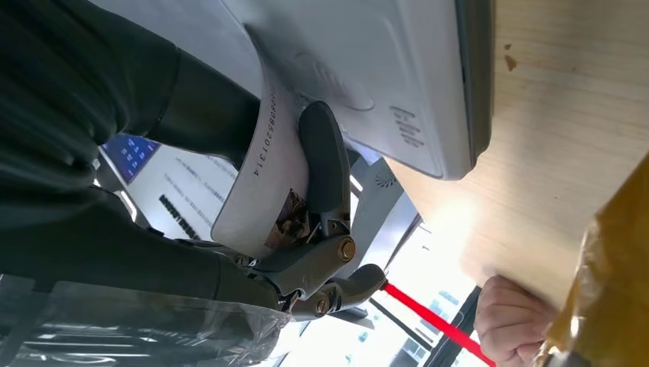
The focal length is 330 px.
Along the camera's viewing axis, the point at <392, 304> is 3.80m out.
